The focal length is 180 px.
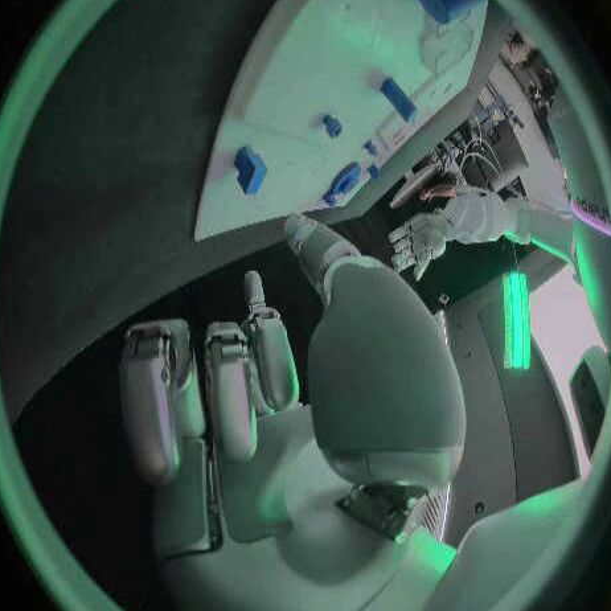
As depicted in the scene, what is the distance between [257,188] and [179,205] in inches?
2.72

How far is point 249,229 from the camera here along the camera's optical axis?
0.238 m

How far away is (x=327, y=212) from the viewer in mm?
417

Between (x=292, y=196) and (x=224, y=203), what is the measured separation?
0.111m

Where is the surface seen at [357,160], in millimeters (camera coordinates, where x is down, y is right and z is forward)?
(-198, 90, 259)

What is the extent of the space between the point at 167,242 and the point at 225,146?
9.4 centimetres

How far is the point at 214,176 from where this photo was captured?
11.7 centimetres

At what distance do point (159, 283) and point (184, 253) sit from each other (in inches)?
1.81

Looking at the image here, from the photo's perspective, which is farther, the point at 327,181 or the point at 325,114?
the point at 327,181

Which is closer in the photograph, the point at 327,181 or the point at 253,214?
the point at 253,214

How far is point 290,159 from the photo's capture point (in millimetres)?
161

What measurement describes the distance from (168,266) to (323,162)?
0.215 meters

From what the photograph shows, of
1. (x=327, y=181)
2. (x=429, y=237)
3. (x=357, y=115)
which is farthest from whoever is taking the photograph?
(x=429, y=237)

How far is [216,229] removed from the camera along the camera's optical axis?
0.174m

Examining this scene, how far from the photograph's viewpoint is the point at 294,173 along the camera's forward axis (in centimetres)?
18.8

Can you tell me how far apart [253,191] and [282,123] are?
4.7 centimetres

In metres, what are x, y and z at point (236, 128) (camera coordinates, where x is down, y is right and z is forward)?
(-0.098, -0.048, 0.095)

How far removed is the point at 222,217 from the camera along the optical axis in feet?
0.545

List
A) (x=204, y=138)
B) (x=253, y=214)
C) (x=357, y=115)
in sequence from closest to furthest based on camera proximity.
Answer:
(x=204, y=138)
(x=357, y=115)
(x=253, y=214)

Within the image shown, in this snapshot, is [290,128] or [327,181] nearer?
[290,128]

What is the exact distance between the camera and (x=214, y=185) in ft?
0.411

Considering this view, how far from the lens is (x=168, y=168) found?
0.282 feet

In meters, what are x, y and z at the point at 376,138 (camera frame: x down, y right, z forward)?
(-0.212, 0.112, 0.221)
